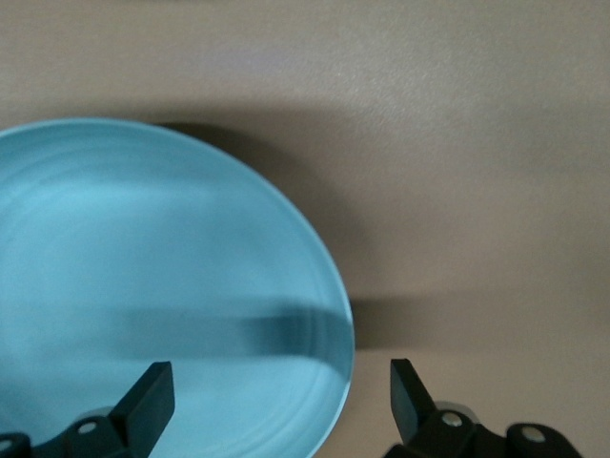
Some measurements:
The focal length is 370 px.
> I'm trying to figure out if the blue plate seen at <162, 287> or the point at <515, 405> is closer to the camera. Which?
The blue plate seen at <162, 287>, by the look of it.
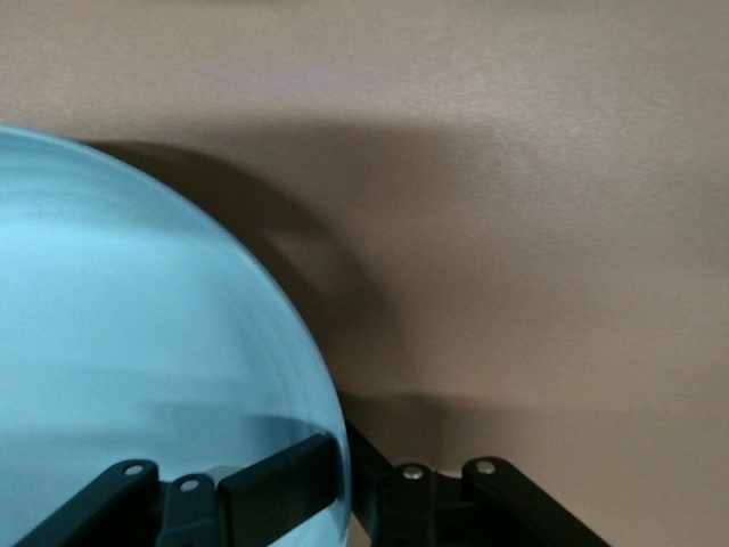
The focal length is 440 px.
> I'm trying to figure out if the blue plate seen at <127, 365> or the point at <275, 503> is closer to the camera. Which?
The point at <275, 503>, by the look of it.
